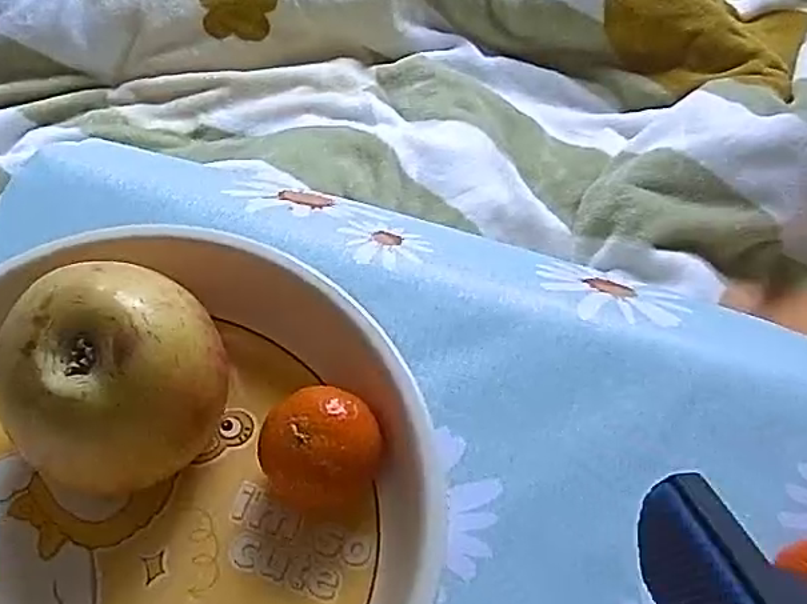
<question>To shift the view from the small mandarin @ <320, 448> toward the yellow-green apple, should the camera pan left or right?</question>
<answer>Left.</answer>
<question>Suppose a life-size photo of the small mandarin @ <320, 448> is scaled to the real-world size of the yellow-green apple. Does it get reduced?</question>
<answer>No.</answer>
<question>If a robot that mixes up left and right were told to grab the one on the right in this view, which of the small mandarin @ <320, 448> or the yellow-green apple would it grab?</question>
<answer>The yellow-green apple.</answer>
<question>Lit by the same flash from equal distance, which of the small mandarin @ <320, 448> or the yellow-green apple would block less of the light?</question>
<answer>The small mandarin.</answer>
